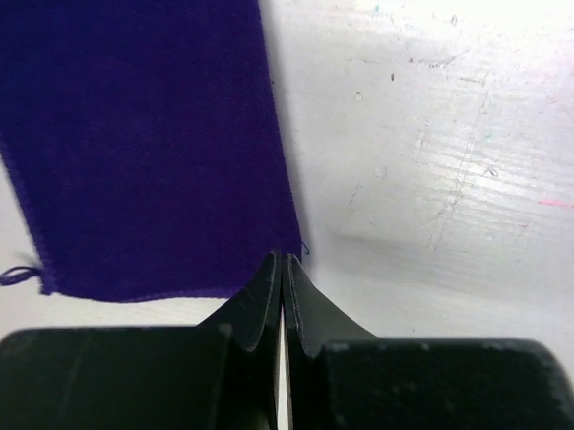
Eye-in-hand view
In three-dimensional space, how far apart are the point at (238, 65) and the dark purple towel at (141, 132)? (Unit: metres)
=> 0.053m
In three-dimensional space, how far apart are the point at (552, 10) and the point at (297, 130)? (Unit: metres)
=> 0.094m
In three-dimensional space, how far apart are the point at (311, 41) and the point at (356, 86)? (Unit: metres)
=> 0.023m
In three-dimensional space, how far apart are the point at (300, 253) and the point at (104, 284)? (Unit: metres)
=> 0.114m
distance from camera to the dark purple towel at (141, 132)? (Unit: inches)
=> 6.6in
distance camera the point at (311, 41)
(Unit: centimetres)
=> 14.4cm
